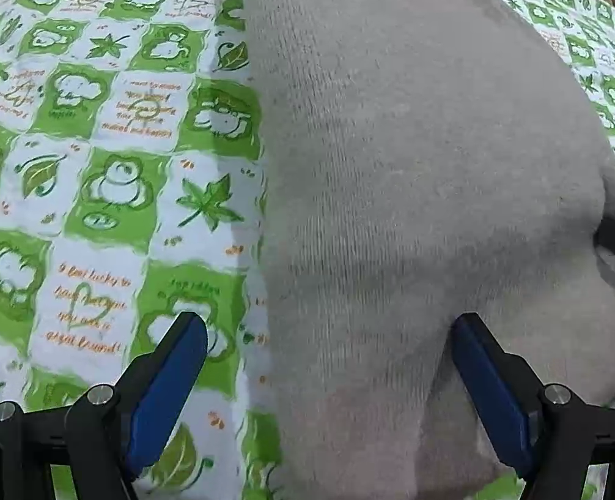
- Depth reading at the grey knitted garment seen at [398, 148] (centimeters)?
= 10.3
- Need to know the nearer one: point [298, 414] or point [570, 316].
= point [298, 414]
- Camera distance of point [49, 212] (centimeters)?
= 12.8
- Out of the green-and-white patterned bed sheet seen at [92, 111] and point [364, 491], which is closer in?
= point [364, 491]
